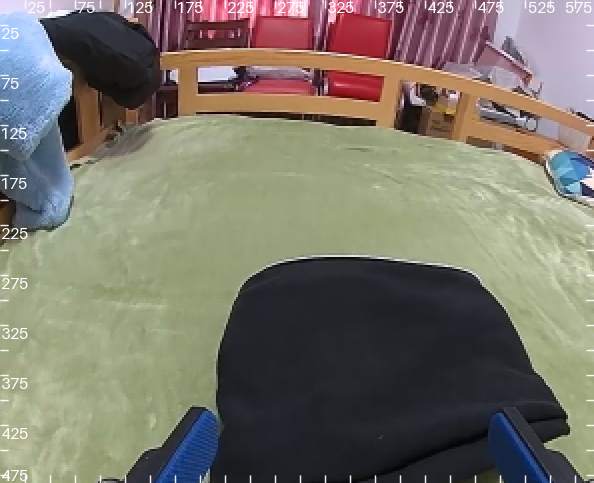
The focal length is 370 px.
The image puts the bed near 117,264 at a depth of 524 millimetres.
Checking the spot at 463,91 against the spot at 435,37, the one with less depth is the spot at 463,91.
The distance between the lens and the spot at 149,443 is 287 millimetres.
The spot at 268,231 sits 617 millimetres from the camera.
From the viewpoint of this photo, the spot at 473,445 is 243 millimetres away.
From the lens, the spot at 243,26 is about 2058 millimetres away.
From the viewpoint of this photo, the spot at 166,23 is 2054 millimetres away.
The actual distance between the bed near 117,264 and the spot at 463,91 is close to 1124 millimetres.
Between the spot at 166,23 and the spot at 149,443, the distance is 2518 millimetres.
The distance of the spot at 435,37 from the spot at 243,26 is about 1246 millimetres.
